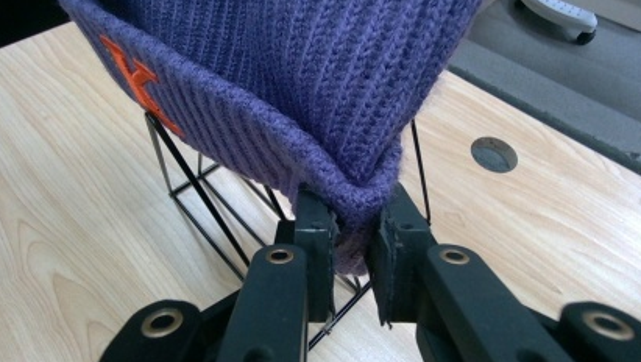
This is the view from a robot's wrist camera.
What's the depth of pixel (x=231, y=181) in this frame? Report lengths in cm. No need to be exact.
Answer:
33 cm
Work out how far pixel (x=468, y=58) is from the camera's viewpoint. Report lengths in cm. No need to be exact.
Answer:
140 cm
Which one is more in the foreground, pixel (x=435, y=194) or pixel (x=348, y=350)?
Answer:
Pixel (x=348, y=350)
